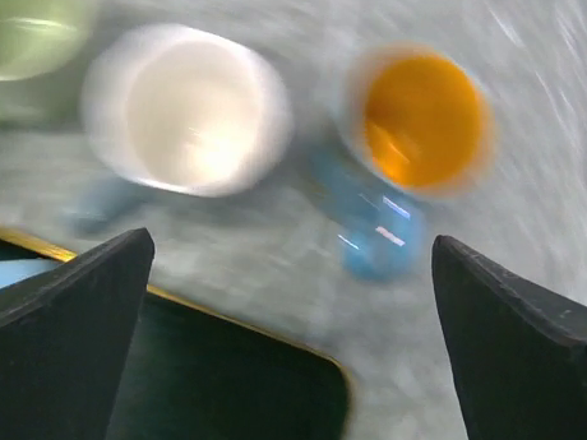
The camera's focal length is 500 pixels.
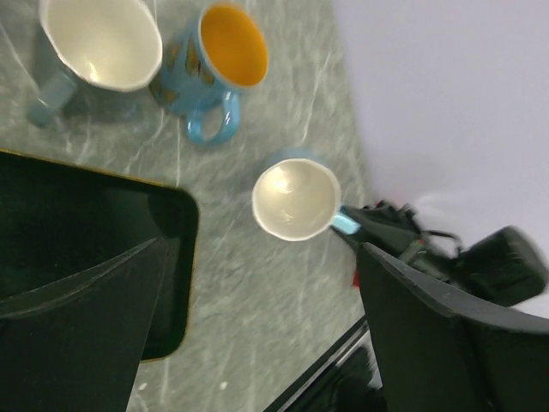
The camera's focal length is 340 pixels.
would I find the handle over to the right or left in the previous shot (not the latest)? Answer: left
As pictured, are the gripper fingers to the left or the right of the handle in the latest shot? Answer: right
